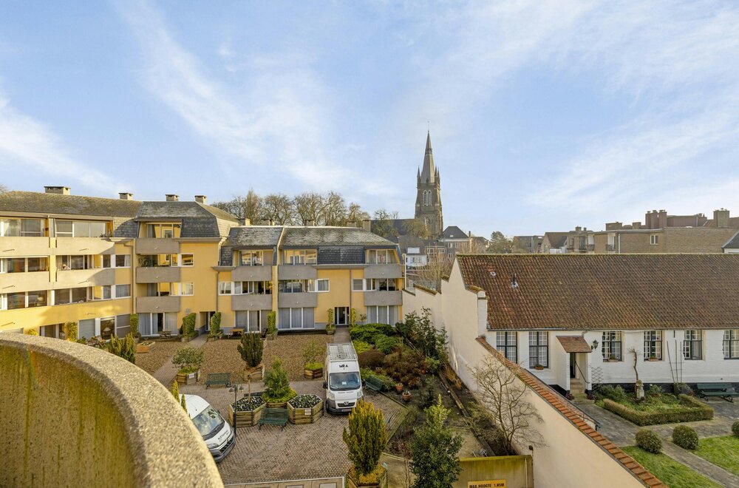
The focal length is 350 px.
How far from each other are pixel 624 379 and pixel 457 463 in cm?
1268

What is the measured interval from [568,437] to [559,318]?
9014 mm

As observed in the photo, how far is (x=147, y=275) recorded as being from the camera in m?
27.7

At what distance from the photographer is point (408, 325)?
25672 millimetres

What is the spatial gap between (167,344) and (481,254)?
22.7 m

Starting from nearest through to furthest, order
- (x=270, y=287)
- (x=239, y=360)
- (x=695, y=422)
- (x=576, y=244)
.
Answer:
1. (x=695, y=422)
2. (x=239, y=360)
3. (x=270, y=287)
4. (x=576, y=244)

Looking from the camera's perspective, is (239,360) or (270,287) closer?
(239,360)

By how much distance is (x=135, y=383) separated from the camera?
14.0 ft

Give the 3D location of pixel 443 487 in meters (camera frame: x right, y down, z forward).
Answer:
(1.90, 6.22, 9.02)

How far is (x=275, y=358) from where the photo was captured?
59.2ft

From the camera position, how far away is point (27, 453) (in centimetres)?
514

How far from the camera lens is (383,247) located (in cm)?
2945

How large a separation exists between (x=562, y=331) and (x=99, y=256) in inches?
1230

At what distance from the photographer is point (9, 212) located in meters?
22.7

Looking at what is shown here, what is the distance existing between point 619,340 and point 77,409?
2084 cm

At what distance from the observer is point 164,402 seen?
150 inches

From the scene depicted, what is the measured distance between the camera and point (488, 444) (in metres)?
12.8

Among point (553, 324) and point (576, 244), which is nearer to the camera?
point (553, 324)

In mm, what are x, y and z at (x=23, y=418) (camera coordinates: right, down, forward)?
(-5253, 2652, 5355)

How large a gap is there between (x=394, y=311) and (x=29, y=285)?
2531cm

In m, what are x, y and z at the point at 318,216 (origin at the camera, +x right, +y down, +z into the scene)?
(-7.21, -3.95, 50.25)

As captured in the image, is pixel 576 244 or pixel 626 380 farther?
pixel 576 244

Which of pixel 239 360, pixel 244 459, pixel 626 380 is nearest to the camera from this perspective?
pixel 244 459
